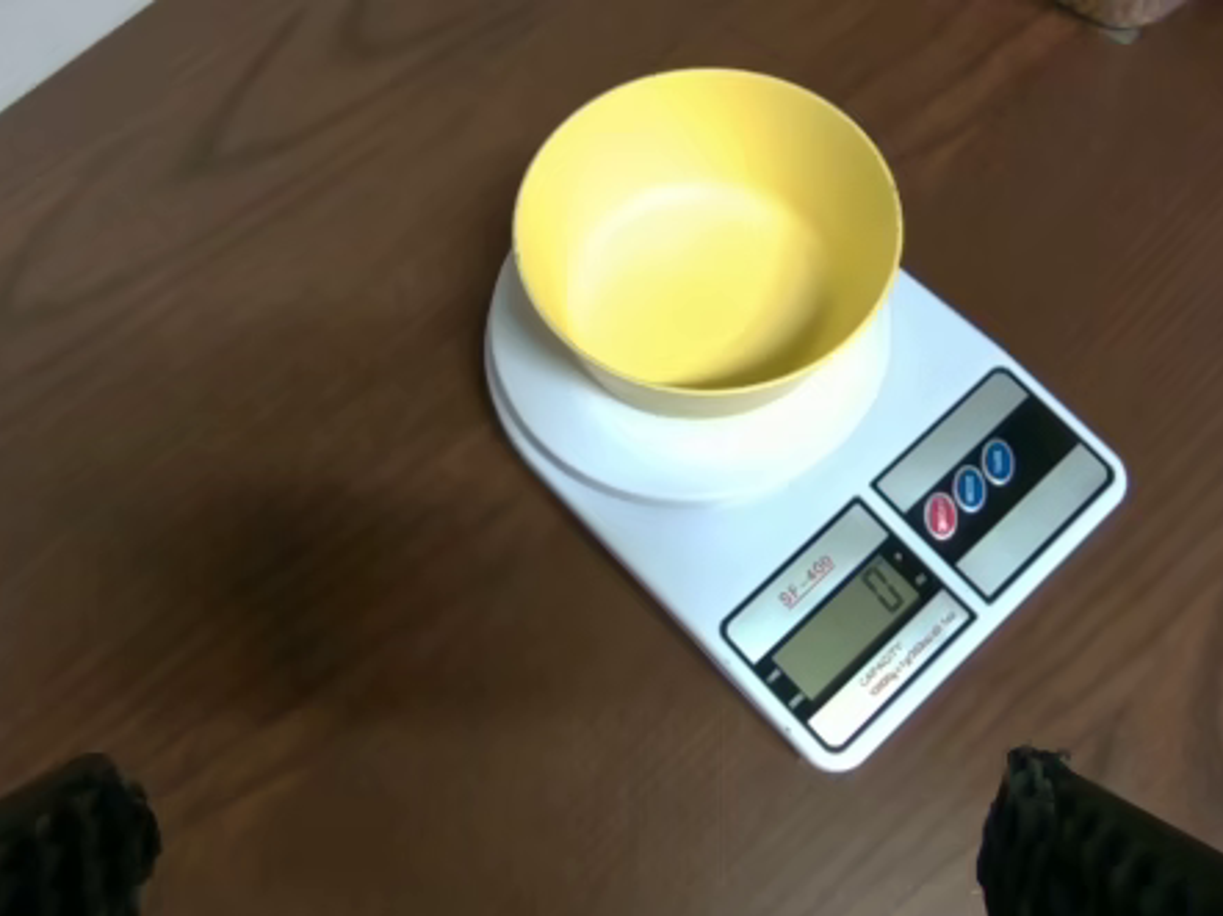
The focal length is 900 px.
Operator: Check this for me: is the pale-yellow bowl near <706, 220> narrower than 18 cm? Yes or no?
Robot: Yes
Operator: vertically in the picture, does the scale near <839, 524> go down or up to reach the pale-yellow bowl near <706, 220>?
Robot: up
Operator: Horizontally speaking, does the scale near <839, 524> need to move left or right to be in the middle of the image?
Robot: left
